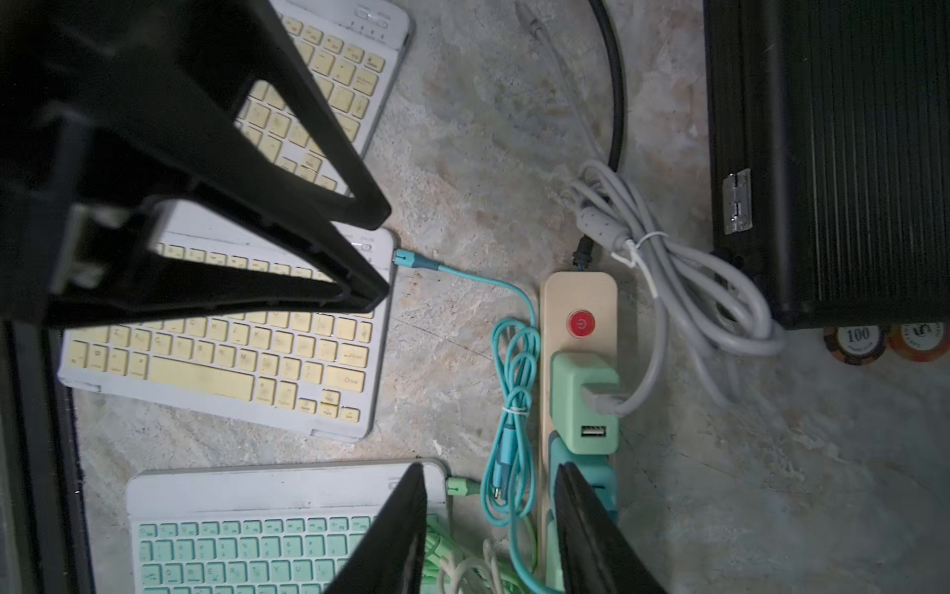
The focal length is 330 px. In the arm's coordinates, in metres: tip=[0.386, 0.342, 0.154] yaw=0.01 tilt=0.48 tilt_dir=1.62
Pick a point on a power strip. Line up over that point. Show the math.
Power strip: pixel (577, 297)
Going straight down, the gripper lands at: (489, 372)
Error right in the image ≈ 0.057 m
Error up in the image ≈ 0.051 m
Image right, in the arm's axes = (cos(yaw), sin(yaw)) = (cos(0.01), sin(0.01)) = (1.000, 0.010)
Image up, in the arm's axes = (-sin(yaw), cos(yaw)) = (-0.010, 1.000)
Move = error right × image right + error up × image up = 0.057 × (1.000, 0.010) + 0.051 × (-0.010, 1.000) = (0.056, 0.052) m
Target = tip + move = (0.386, 0.342) + (0.056, 0.052) = (0.442, 0.394) m
Distance to move = √(0.056² + 0.052²) = 0.076 m
Lined up already (within 0.02 m)? 0.076 ≥ 0.02, so no
